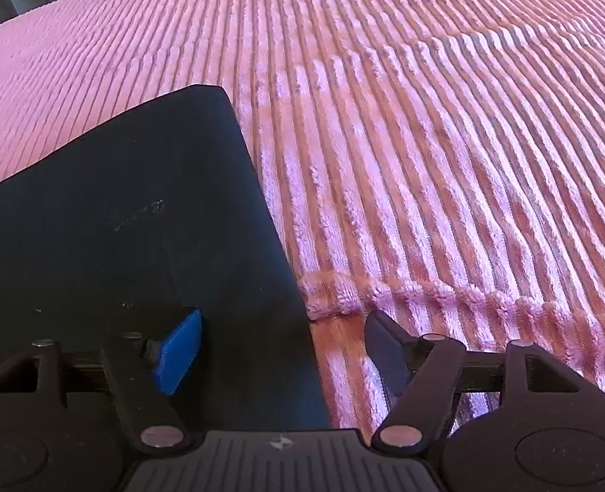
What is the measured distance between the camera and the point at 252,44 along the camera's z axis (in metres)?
0.287

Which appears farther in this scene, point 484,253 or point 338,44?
point 338,44

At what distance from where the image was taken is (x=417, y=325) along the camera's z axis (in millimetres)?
156

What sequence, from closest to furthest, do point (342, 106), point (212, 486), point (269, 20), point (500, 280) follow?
point (212, 486) → point (500, 280) → point (342, 106) → point (269, 20)

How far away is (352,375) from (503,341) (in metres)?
0.063

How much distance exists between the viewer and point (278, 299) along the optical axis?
15.8cm

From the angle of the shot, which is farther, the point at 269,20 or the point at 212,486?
the point at 269,20

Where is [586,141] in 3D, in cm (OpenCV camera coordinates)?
(17.5, -6.1, 19.8)

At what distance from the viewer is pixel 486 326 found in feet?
0.499

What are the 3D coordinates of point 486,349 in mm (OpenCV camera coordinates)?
(74, 42, 148)

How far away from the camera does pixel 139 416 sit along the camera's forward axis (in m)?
0.062

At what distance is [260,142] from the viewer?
22.2cm

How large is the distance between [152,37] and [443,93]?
26.6 centimetres

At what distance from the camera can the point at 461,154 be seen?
198 mm

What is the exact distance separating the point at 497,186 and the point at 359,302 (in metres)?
0.095

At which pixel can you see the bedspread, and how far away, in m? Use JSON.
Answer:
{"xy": [467, 125], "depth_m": 0.208}

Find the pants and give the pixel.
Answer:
(86,246)

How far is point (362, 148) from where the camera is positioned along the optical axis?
0.209m

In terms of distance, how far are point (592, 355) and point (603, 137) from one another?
144mm

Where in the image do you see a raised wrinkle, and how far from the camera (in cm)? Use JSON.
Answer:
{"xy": [467, 288], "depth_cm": 15.7}
